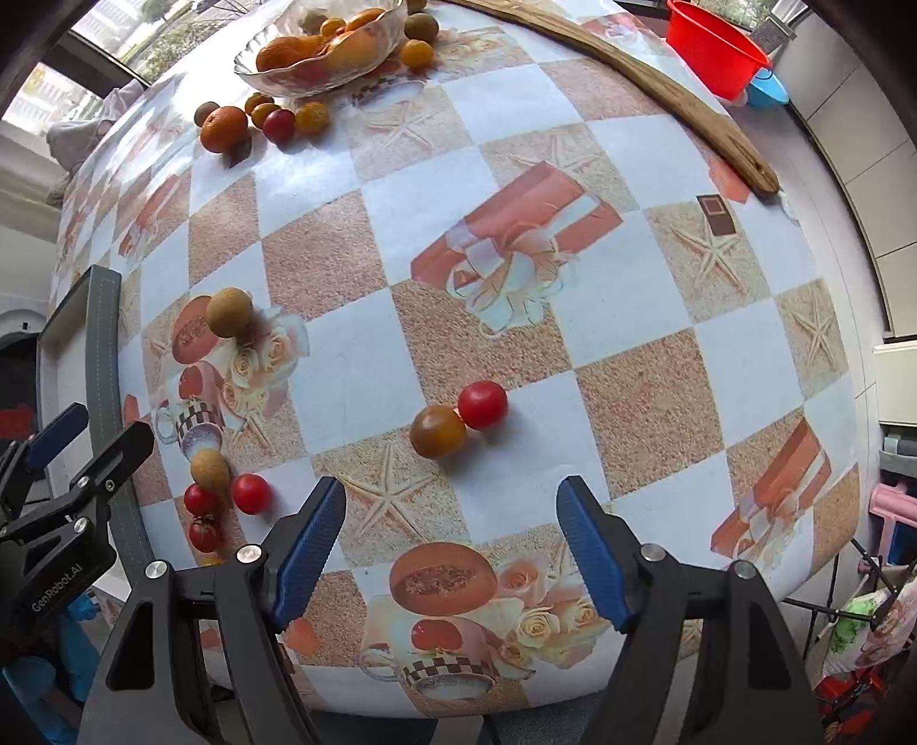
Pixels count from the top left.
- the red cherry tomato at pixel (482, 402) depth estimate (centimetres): 13.8
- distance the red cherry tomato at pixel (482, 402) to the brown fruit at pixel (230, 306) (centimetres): 13.4
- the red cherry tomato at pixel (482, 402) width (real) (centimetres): 2.0
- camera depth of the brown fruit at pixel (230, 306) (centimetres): 15.1
